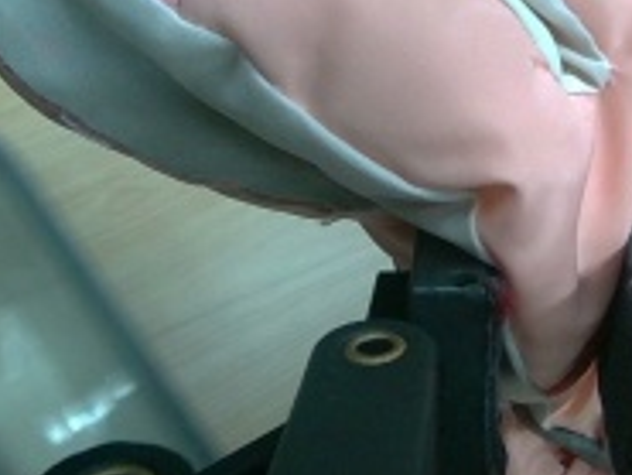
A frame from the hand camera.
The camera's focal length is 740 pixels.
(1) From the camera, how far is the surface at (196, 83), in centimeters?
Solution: The surface at (196, 83) sits about 7.9cm away.
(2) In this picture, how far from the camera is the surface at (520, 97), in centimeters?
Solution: 7.5cm or so.
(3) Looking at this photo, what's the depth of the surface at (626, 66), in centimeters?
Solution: 7.6cm from the camera.
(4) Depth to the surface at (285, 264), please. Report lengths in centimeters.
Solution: It's roughly 32.9cm from the lens.
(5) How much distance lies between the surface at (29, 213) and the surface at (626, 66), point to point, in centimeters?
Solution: About 28.5cm, straight-line.
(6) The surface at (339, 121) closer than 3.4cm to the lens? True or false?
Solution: False.
